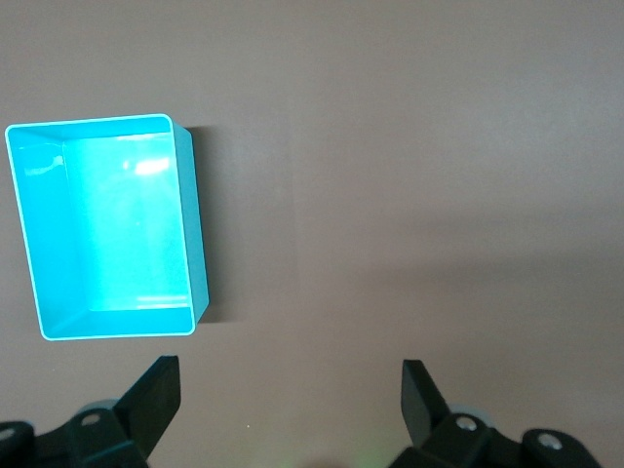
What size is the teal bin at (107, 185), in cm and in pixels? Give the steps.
Real span: about 32.4 cm
Edges: (96, 119), (120, 337)
Apparent span = sqrt((120 - 96)^2 + (337 - 119)^2) = 219 px
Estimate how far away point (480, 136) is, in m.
0.602
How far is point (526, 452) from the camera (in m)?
0.097
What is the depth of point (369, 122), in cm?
60.4
